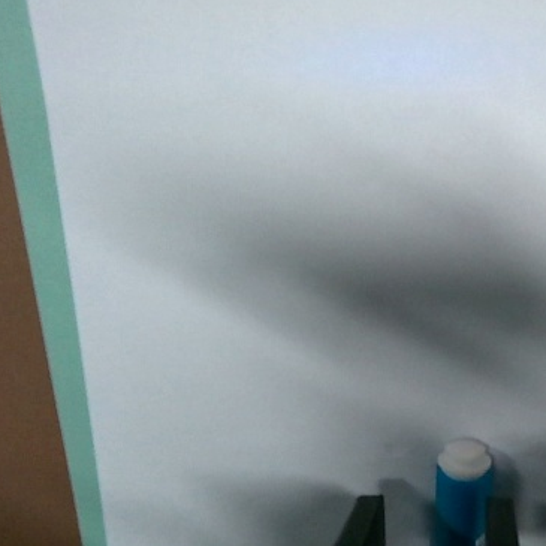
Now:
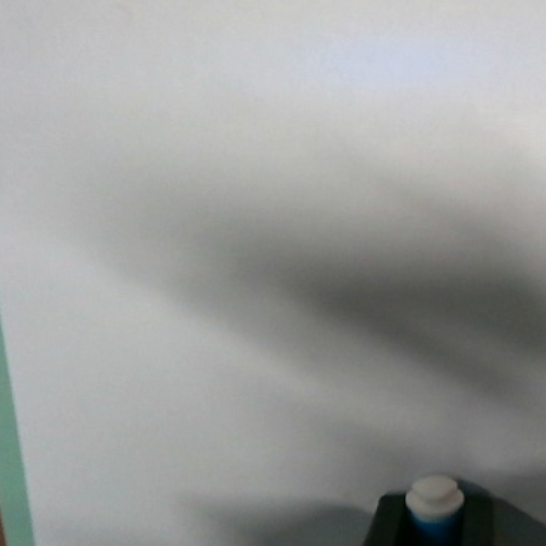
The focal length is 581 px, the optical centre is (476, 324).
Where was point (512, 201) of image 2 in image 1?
[516, 193]
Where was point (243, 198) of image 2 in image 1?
[261, 191]
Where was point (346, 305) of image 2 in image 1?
[358, 294]
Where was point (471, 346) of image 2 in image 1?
[477, 333]
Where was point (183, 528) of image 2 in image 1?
[208, 501]
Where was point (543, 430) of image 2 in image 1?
out of view
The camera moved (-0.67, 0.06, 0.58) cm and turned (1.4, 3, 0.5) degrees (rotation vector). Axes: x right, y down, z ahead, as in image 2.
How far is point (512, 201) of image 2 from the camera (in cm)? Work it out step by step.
Match in image 1: (516, 193)
Lens distortion: small
Without the rotation = (516, 193) rotated by (-1.4, -3, -0.5) degrees = (484, 208)
Disparity in x = 484 - 512 = -28 px
Pixels from centre = 484 - 476 = 8 px
Depth = (focal length * move right - pixels from centre * move ahead) / disparity = (581 * (-0.67) - 8 * 0.58) / (-28) = (-389.27 - 4.64) / (-28) = -393.91 / (-28) = 14.1 cm
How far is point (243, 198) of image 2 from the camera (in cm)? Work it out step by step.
Match in image 1: (261, 191)
Lens distortion: small
Without the rotation = (261, 191) rotated by (-1.4, -3, -0.5) degrees = (226, 205)
Disparity in x = 226 - 243 = -17 px
Pixels from centre = 226 - 476 = -250 px
Depth = (focal length * move right - pixels from centre * move ahead) / disparity = (581 * (-0.67) - (-250) * 0.58) / (-17) = (-389.27 - (-145)) / (-17) = -244.27 / (-17) = 14.4 cm
